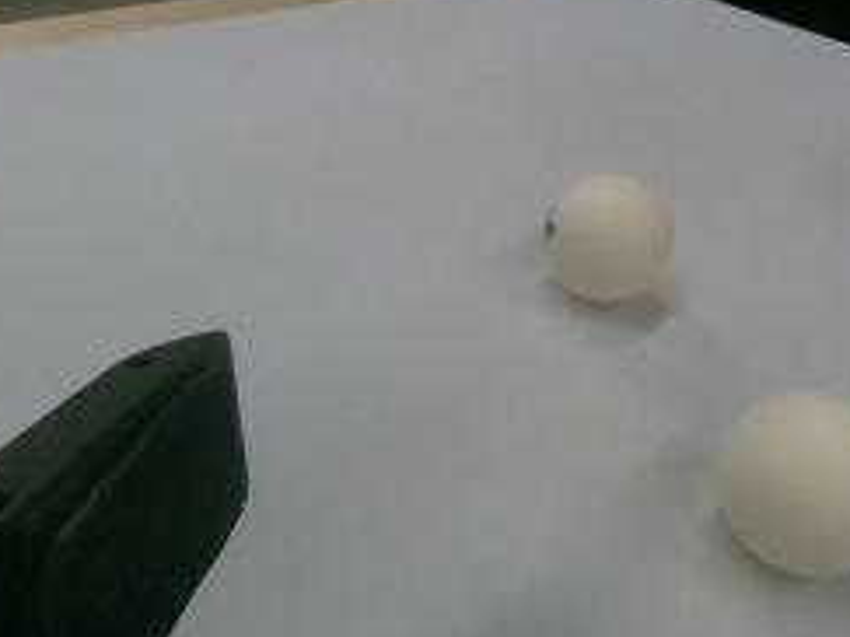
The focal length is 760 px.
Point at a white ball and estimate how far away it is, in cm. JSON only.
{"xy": [813, 463], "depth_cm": 15.4}
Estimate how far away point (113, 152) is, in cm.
28.4
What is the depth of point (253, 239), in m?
0.252
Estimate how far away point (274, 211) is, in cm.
26.5
